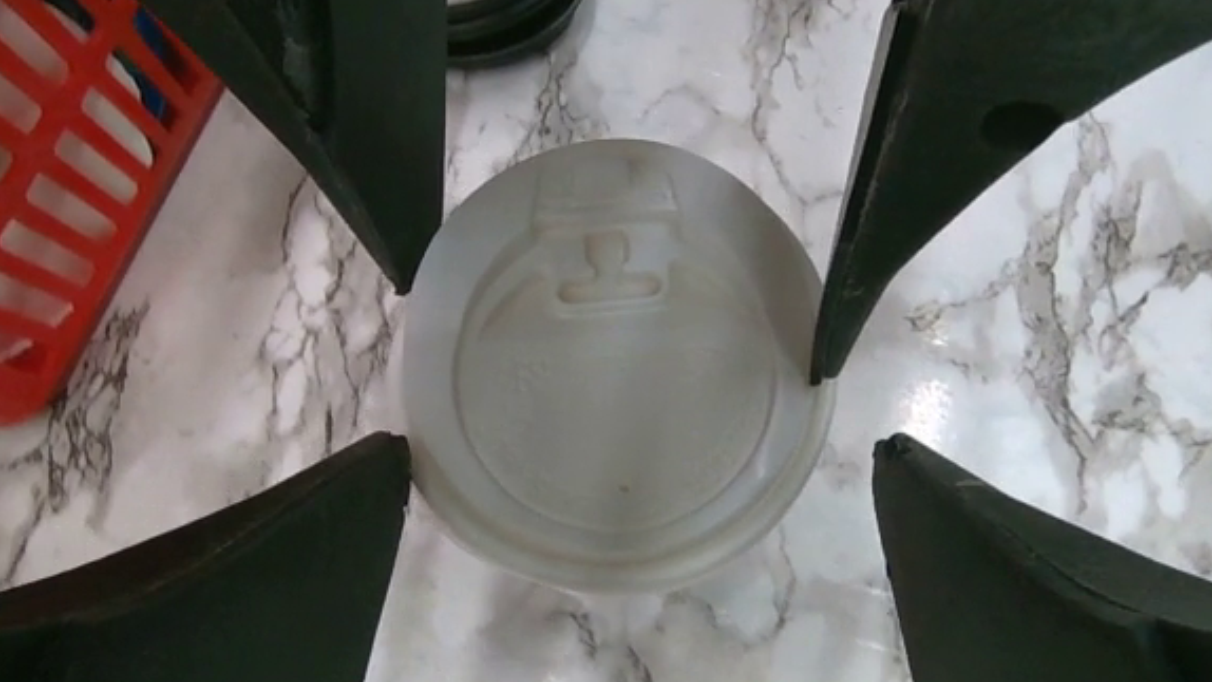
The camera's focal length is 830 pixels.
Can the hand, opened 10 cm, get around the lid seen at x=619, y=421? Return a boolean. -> true
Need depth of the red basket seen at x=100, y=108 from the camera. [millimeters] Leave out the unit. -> 238
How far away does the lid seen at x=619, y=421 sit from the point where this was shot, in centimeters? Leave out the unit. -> 14.9
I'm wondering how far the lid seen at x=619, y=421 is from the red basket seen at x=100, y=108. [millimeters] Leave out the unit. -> 198
